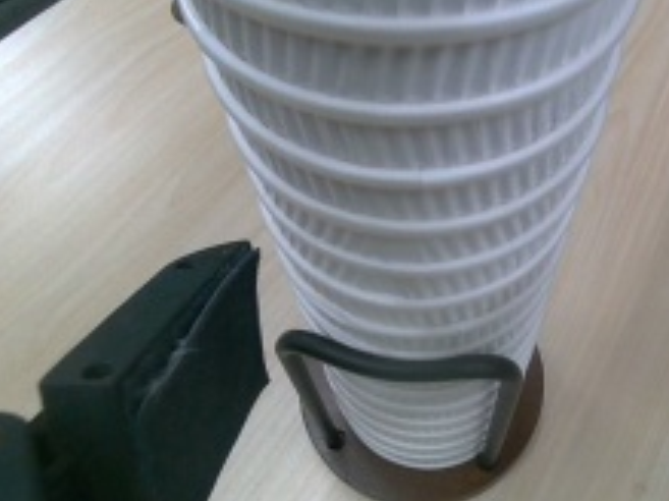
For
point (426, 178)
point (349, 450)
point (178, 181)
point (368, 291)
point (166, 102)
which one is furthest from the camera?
point (166, 102)

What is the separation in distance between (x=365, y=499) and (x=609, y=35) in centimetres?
22.4

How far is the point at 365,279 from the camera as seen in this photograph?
144 mm

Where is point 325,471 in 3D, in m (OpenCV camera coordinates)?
(-0.003, 0.093, 0.285)

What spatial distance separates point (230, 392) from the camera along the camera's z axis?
0.089 meters

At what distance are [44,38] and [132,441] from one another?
43.9 centimetres

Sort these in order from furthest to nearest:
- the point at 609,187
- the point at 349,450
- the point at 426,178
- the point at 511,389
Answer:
the point at 609,187 → the point at 349,450 → the point at 511,389 → the point at 426,178

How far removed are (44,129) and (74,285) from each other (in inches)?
4.31

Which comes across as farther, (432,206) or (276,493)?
(276,493)

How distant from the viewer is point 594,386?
290 mm

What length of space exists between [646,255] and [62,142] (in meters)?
0.326

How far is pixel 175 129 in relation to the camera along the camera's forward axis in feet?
1.299

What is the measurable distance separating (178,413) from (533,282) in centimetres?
10.3

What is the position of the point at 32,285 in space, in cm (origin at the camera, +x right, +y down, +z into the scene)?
(-14.4, 1.7, 34.8)

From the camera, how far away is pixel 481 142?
11.0 cm

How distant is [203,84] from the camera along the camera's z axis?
41.5 centimetres

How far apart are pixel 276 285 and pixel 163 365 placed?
0.260 metres

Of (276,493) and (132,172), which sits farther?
(132,172)

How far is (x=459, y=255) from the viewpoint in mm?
134

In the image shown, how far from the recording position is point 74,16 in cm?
45.6

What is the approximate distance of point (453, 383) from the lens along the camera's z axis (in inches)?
7.33

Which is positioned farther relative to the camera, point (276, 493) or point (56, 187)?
point (56, 187)

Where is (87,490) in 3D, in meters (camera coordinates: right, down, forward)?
(-0.024, 0.023, 0.070)
